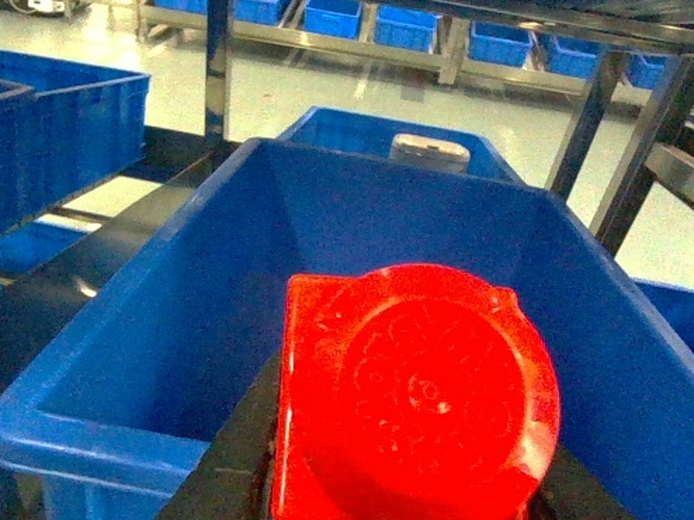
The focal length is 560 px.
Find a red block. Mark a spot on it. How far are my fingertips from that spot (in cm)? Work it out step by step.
Where the fingertips would meet: at (373, 370), depth ≈ 10.1 cm
Red block: at (412, 402), depth ≈ 6.4 cm
Forward = object depth − fingertip depth = 6.4 − 10.1 = -3.7 cm
Right of the fingertips ≈ 0.1 cm
Down from the fingertips ≈ -0.5 cm
Distance = √(forward² + right² + down²) = √((-3.7)² + 0.1² + (-0.5)²) = 3.7 cm
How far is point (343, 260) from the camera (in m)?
0.695
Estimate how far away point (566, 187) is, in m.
1.031
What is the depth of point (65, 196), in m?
0.865
